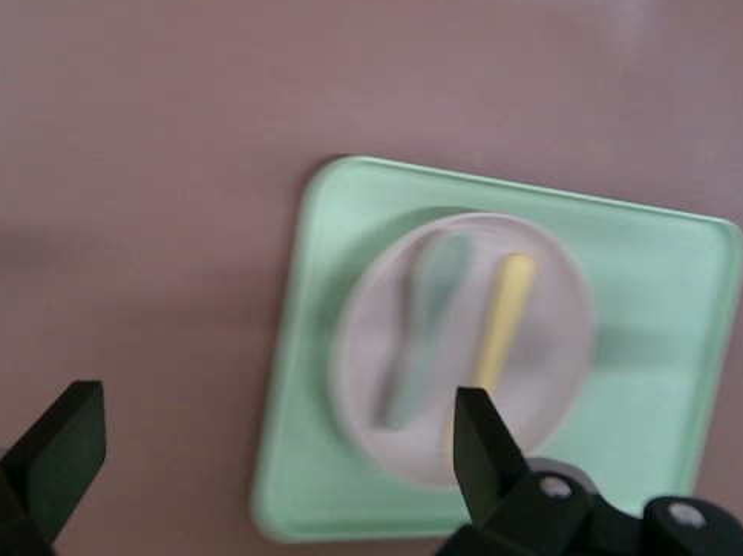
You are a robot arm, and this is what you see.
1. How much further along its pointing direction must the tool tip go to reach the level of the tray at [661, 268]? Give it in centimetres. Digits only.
30.5
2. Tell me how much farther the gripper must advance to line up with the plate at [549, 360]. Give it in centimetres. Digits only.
27.0
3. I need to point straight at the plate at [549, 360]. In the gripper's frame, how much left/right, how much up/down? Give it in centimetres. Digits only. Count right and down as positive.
+18.3, +8.5
